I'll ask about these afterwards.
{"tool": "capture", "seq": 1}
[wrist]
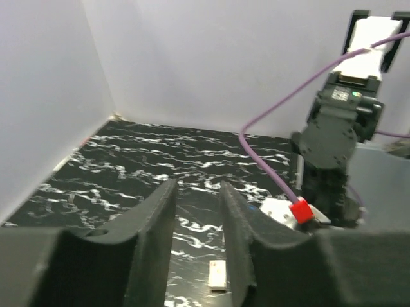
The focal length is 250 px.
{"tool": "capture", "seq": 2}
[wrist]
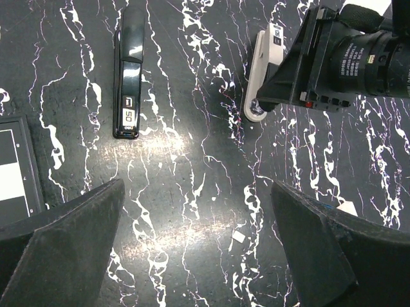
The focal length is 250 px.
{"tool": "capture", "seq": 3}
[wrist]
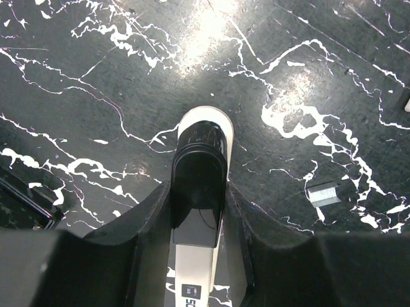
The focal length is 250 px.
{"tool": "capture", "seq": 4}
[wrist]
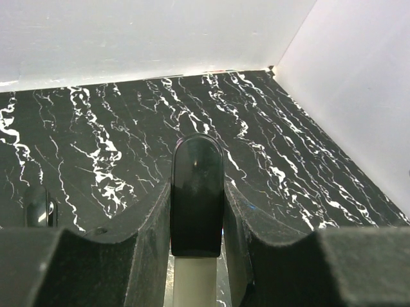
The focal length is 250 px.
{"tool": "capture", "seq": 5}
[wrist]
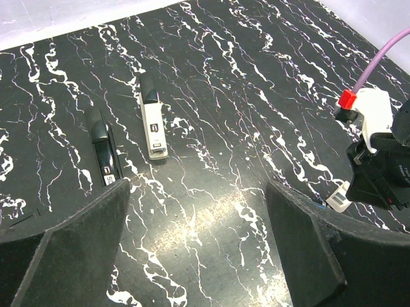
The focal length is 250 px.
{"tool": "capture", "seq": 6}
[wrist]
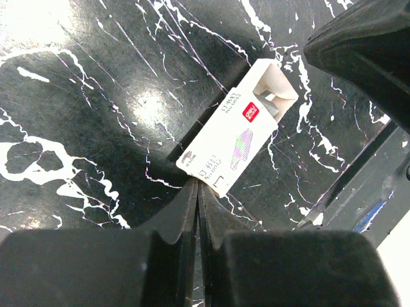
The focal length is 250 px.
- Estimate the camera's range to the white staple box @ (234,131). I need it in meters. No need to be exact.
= 0.13
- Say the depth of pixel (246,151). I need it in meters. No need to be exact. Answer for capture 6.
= 0.14
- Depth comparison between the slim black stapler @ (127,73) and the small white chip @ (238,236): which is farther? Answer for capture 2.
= small white chip
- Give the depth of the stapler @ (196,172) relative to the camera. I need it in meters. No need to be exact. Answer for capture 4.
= 0.13
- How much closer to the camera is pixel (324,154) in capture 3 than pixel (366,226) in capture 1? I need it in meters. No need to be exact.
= 0.40
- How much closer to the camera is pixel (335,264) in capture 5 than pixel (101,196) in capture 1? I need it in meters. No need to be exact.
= 0.62
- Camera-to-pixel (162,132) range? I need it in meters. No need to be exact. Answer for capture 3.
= 0.18
